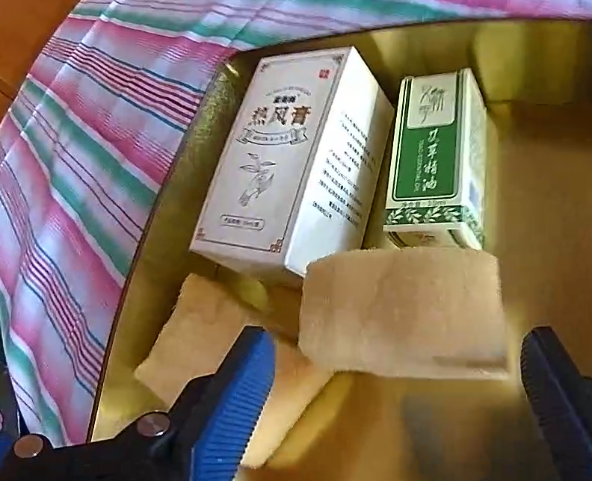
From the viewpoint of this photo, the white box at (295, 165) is 17.0 centimeters away.
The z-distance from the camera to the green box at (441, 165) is 16.1 centimeters.
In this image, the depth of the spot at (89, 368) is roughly 27.8 centimeters.
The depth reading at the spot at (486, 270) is 11.9 centimeters.
